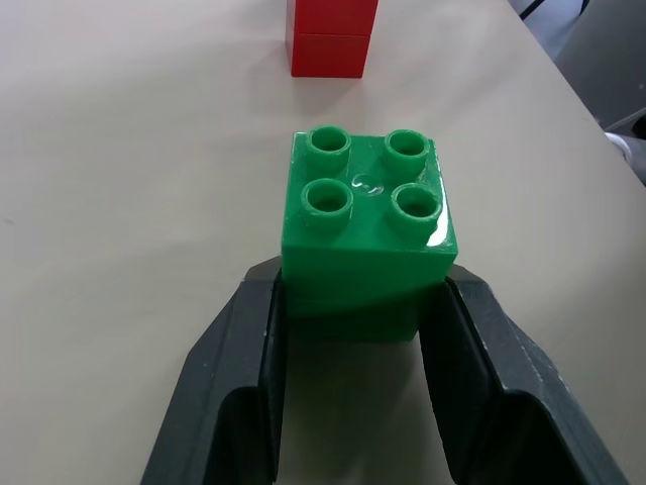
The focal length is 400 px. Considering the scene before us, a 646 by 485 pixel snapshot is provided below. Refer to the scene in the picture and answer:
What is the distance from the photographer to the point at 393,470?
8.0cm

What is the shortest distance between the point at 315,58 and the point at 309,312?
0.115 metres

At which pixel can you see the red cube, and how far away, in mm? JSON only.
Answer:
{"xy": [331, 39], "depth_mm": 152}

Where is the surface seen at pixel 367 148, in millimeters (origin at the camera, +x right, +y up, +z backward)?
(10, 21, -87)

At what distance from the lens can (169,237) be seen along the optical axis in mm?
110

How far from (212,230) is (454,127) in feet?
0.323

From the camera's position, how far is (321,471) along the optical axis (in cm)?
7.9

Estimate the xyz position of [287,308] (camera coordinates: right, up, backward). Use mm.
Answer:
(-7, -13, -81)

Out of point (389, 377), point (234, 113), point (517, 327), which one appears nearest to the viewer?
point (517, 327)

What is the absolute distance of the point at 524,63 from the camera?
18.5 cm

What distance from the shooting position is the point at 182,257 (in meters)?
0.106

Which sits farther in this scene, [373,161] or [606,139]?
[606,139]

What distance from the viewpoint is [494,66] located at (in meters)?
0.181

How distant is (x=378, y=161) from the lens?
0.084m

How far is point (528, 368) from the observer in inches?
2.34

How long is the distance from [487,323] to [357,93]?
120 millimetres

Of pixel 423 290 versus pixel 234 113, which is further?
pixel 234 113

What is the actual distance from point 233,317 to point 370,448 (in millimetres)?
42
